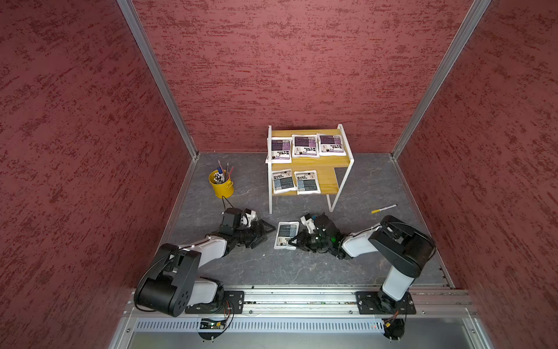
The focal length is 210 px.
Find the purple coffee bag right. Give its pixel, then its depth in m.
(281, 146), 0.770 m
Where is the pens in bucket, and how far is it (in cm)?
(222, 175), 100.0 cm
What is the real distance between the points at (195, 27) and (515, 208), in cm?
120.3
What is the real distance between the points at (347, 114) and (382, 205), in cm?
48.2
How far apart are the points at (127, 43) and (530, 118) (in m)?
1.28
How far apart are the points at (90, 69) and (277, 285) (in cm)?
91.7
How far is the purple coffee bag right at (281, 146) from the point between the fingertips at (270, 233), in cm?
36.7
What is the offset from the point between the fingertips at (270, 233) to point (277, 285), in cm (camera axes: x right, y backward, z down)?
3.2, 7.6, 17.5
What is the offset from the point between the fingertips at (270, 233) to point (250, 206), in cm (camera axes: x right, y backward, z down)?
-10.8, -13.9, -9.2
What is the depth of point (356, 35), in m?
0.79
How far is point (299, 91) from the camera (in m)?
0.96
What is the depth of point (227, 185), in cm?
97.9
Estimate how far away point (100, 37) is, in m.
0.64
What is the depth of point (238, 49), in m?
0.83
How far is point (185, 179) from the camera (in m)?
1.18
